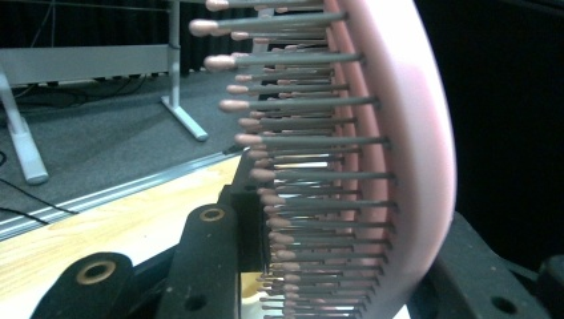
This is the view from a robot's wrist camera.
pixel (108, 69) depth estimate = 1.5 m.
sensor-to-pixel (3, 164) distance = 1.2 m.
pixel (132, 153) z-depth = 1.4 m.
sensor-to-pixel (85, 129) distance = 1.5 m.
